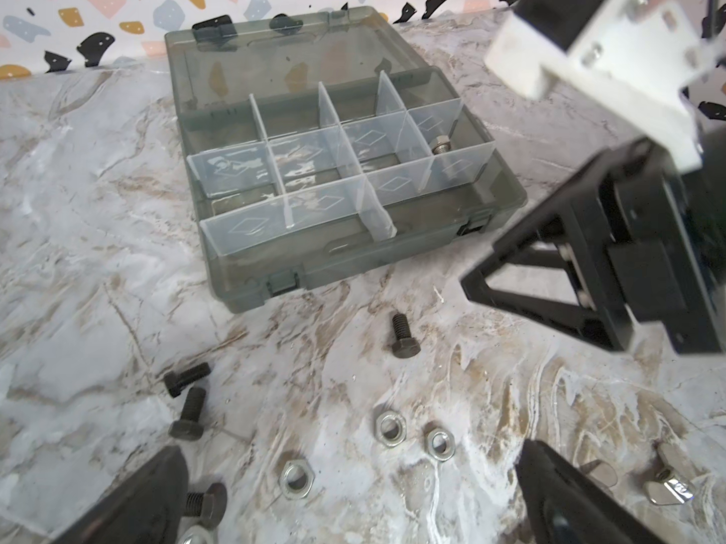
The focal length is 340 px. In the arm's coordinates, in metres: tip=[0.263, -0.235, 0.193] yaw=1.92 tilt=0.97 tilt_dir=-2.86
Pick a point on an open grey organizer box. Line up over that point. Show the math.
Open grey organizer box: at (347, 264)
Where the gripper would land: (331, 464)
Error right in the image ≈ 0.008 m
Error up in the image ≈ 0.141 m
Image right, in the arm's axes = (cos(yaw), sin(yaw)) = (cos(1.92), sin(1.92)) = (-0.342, 0.940)
Image up, in the arm's axes = (-sin(yaw), cos(yaw)) = (-0.940, -0.342)
Move = error right * image right + error up * image up = 0.008 * (-0.342, 0.940) + 0.141 * (-0.940, -0.342) = (-0.135, -0.041) m
New position = tip + move = (0.263, -0.235) + (-0.135, -0.041) = (0.128, -0.276) m
Distance to move = sqrt((-0.135)^2 + (-0.041)^2) = 0.141 m
Lined up to begin with (within 0.02 m)? 0.141 >= 0.02, so no
